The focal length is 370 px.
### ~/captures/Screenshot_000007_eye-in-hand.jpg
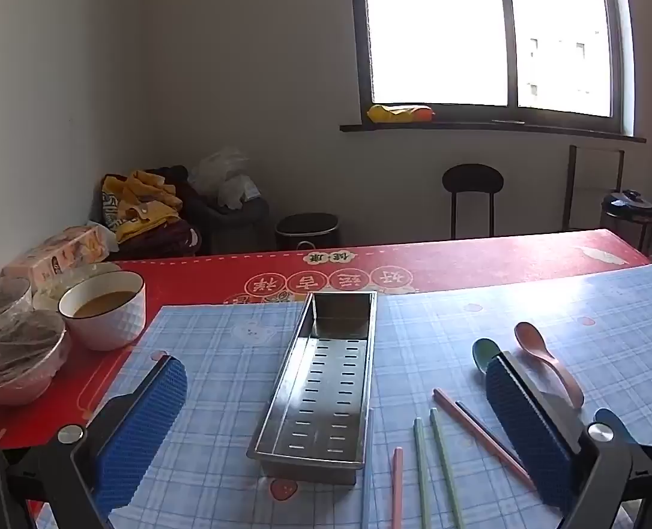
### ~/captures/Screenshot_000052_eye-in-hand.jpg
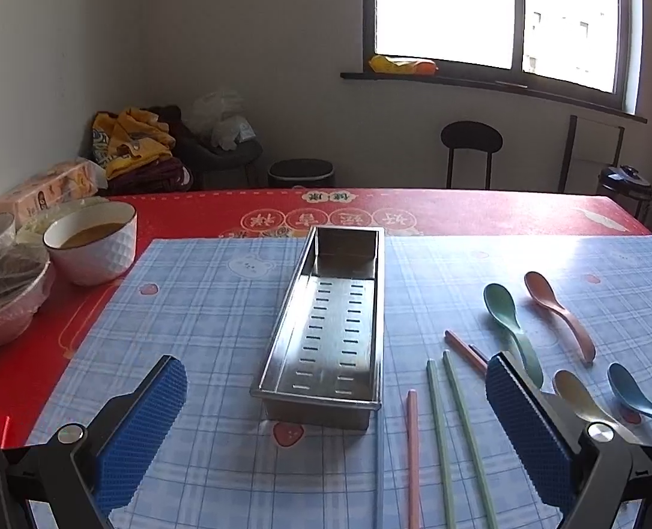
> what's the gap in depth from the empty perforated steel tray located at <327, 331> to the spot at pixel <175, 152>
651 millimeters
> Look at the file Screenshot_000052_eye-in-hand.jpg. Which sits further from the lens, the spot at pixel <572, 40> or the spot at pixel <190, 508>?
the spot at pixel <572, 40>
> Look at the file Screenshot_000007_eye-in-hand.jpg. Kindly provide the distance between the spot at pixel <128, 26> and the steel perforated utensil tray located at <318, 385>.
1396 millimeters
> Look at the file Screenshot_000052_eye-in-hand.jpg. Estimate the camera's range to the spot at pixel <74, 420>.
255 millimeters
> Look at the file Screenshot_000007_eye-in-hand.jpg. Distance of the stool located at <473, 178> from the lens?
1308 millimeters
